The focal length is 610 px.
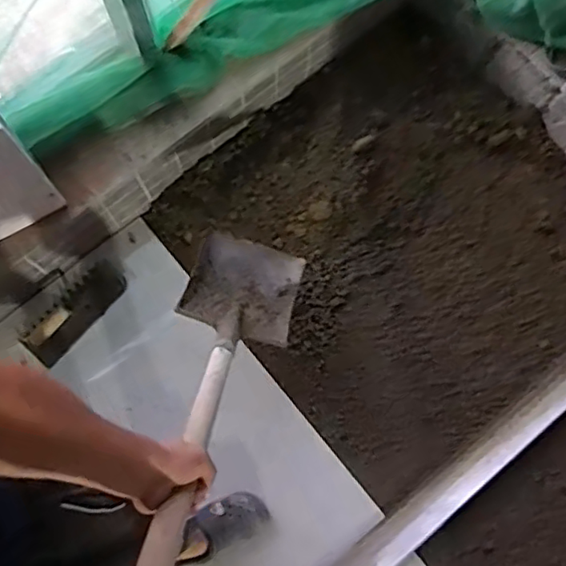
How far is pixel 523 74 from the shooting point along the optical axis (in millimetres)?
1474

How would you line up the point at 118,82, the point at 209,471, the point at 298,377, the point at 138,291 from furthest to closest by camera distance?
the point at 138,291
the point at 298,377
the point at 118,82
the point at 209,471

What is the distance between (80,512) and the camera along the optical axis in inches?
26.11

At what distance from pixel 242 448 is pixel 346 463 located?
0.242 m

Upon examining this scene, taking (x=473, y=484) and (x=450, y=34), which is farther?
(x=450, y=34)

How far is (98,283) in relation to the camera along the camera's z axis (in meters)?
1.408

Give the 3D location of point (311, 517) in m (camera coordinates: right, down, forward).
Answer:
(0.063, 0.527, 1.350)

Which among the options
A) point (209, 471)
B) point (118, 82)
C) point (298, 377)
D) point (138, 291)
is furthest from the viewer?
point (138, 291)

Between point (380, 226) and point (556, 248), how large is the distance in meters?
0.427

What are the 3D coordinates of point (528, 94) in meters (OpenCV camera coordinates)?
(0.589, -0.452, 1.495)

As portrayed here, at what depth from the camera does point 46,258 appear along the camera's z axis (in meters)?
1.325

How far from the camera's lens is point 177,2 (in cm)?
132.3

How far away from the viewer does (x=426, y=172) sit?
5.005ft

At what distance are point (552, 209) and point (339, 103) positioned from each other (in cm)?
58.2

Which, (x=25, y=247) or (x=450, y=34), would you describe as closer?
(x=25, y=247)

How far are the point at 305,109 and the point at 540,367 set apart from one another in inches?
33.05

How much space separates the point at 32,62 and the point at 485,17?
3.281ft

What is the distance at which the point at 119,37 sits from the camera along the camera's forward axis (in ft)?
3.908

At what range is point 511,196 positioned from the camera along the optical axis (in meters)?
1.531

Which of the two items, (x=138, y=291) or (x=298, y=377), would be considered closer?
(x=298, y=377)

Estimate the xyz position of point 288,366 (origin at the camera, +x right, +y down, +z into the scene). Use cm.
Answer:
(1.3, 19.6, 142.4)

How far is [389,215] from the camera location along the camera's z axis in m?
1.505

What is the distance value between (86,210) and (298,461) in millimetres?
738
